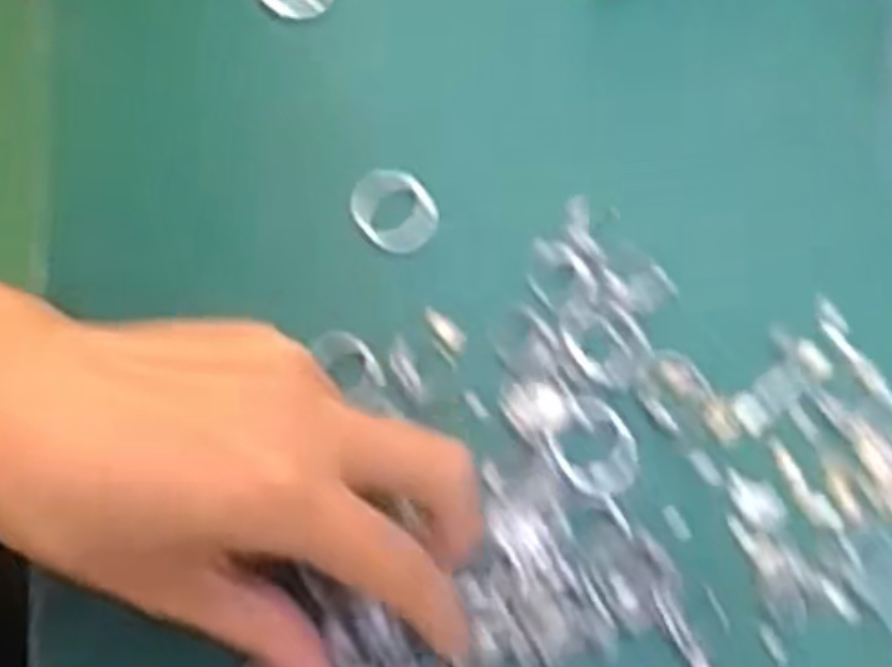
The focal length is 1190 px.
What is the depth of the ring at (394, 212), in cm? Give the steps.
Endpoints: (348, 212), (439, 212)
Real size ≈ 2.8 cm
Size in the image = 439 - 348 = 91 px
Distance from the camera = focal length * real size / size in the image = 1190 * 2.8 / 91 = 36.6 cm
